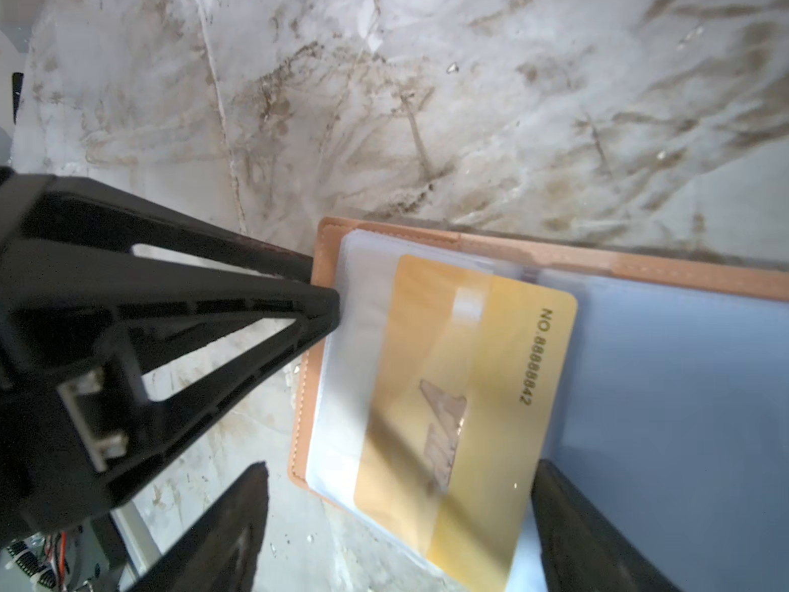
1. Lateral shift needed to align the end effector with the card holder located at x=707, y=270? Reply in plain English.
I need to move sideways to line up with the card holder located at x=707, y=270, and the move is 7.5 centimetres to the right.
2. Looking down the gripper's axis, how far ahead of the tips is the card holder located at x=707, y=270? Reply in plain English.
Only counting the approach direction, the card holder located at x=707, y=270 is forward of the fingertip plane by 1.4 centimetres.
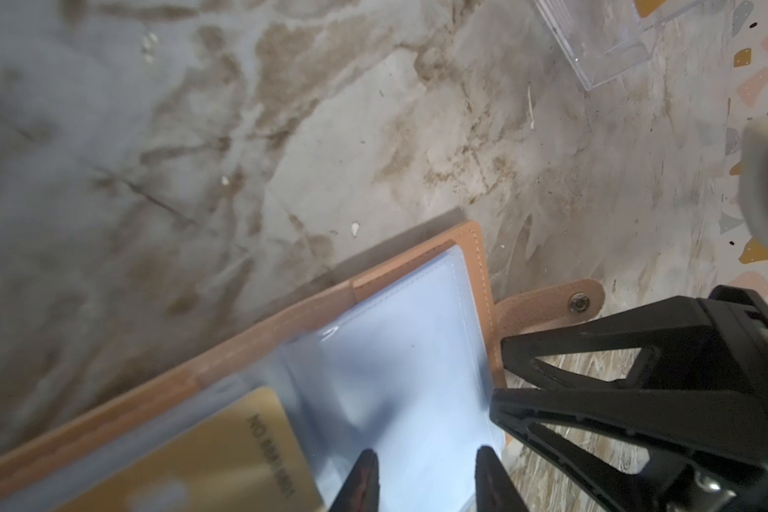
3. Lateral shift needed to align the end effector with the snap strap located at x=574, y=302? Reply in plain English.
I need to move sideways to line up with the snap strap located at x=574, y=302, and the move is 6.7 centimetres to the right.
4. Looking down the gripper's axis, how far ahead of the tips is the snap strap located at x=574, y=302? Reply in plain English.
Only counting the approach direction, the snap strap located at x=574, y=302 is forward of the fingertip plane by 6.8 centimetres.
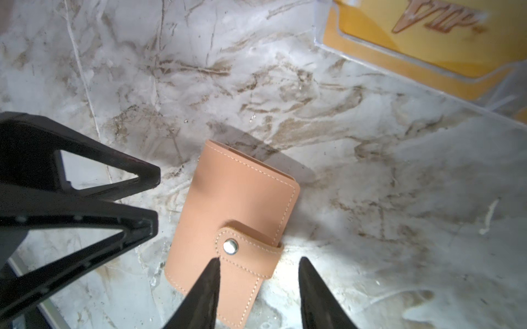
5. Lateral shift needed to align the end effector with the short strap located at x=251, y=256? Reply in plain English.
I need to move sideways to line up with the short strap located at x=251, y=256, and the move is 0.6 centimetres to the left.
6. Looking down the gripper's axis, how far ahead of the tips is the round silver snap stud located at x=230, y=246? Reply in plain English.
Only counting the approach direction, the round silver snap stud located at x=230, y=246 is forward of the fingertip plane by 2.1 centimetres.
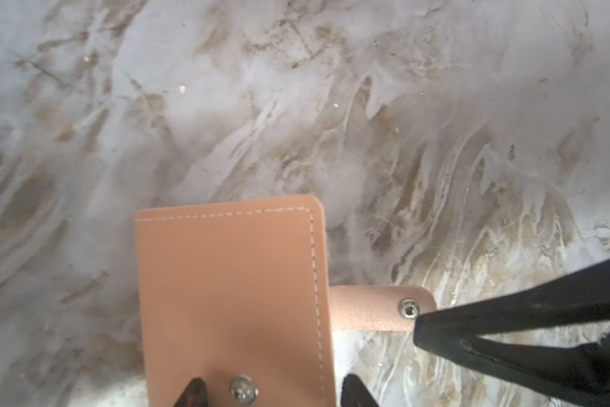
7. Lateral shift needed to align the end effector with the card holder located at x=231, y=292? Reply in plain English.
I need to move sideways to line up with the card holder located at x=231, y=292, and the move is 1.3 centimetres to the left.
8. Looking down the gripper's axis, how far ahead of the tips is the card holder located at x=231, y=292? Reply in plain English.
Only counting the approach direction, the card holder located at x=231, y=292 is forward of the fingertip plane by 1.0 centimetres.
